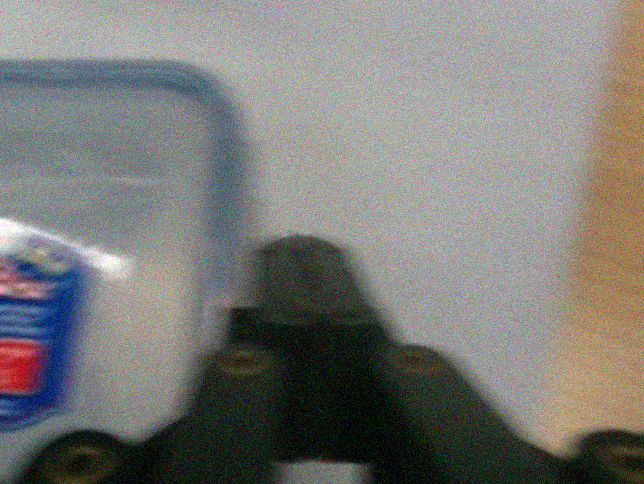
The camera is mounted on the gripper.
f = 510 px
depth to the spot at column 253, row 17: 195 millimetres
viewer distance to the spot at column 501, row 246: 165 millimetres
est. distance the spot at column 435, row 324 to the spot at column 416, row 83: 87 millimetres
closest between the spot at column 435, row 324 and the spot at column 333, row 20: the spot at column 435, row 324
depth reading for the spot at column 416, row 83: 188 millimetres
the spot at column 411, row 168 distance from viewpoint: 174 millimetres
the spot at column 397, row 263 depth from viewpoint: 159 millimetres
